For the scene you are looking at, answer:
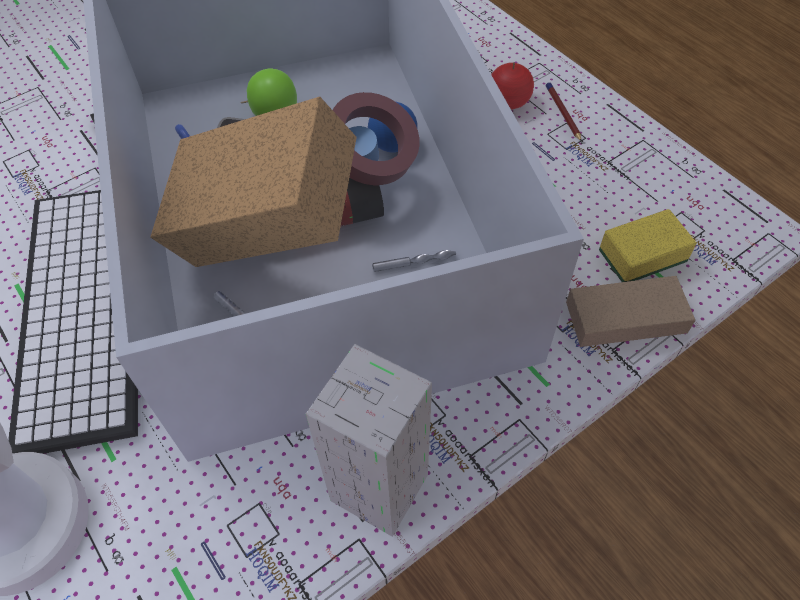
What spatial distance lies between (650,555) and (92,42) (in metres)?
1.35

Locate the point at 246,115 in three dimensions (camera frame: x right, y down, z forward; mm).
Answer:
(-220, -264, 1043)

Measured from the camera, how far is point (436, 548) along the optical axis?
58.81 inches

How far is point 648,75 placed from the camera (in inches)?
90.65

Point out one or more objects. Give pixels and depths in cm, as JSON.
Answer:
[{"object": "box", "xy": [629, 311], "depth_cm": 81.5}, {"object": "keyboard", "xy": [69, 336], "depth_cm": 82.3}]

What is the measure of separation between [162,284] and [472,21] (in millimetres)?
669

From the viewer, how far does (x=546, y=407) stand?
30.86 inches

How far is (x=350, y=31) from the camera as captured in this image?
42.90 inches

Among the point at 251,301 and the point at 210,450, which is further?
the point at 251,301

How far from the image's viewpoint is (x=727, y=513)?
1.52m

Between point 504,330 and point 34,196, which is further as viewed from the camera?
point 34,196

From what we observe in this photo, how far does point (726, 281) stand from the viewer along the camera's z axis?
872 millimetres

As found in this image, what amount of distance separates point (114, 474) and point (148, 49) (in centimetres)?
59.7

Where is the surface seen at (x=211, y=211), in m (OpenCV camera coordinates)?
(-0.183, -0.086, 0.706)

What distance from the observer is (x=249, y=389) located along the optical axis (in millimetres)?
673

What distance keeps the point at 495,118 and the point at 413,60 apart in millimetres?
314

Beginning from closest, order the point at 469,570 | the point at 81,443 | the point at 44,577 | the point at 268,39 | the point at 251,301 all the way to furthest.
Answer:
the point at 44,577
the point at 81,443
the point at 251,301
the point at 268,39
the point at 469,570

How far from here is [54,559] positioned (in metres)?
0.68
